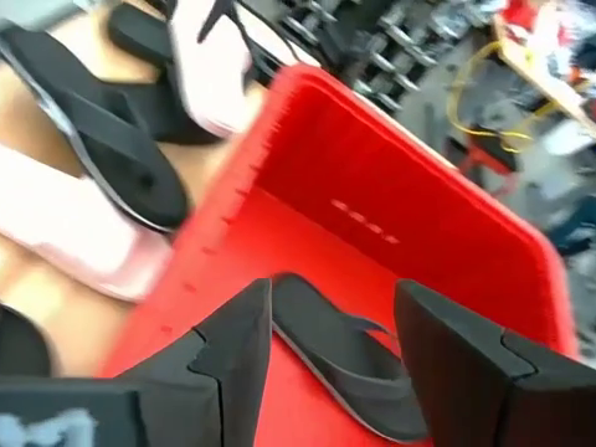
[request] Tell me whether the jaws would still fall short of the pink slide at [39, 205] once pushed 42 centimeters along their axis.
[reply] No.
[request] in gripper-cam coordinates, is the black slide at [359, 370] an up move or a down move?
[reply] Down.
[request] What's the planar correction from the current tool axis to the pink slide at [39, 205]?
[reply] 26.8 centimeters to the left and 6.6 centimeters down.
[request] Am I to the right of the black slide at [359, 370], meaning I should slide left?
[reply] No.
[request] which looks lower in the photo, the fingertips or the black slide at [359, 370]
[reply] The black slide at [359, 370].
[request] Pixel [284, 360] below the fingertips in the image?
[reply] Yes.
